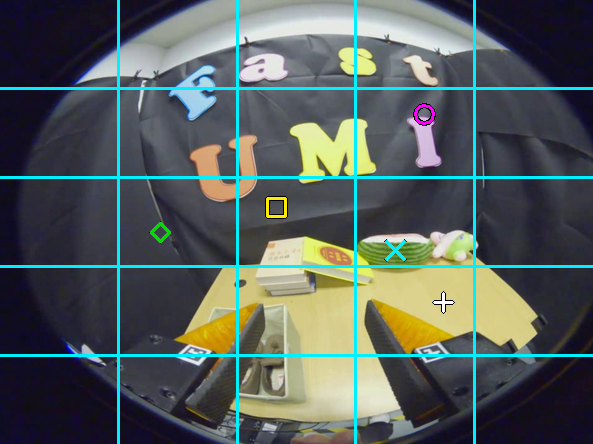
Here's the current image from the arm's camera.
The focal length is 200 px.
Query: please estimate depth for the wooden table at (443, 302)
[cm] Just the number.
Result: 45
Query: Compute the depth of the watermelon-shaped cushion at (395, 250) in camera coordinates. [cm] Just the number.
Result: 64
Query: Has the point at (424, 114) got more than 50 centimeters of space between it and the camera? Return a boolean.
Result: True
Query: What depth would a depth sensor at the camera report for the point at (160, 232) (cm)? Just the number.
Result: 87
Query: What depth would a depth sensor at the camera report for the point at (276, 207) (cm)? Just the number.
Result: 88
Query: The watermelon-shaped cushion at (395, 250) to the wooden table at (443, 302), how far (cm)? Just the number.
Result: 28
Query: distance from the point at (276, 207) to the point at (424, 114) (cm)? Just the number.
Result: 89
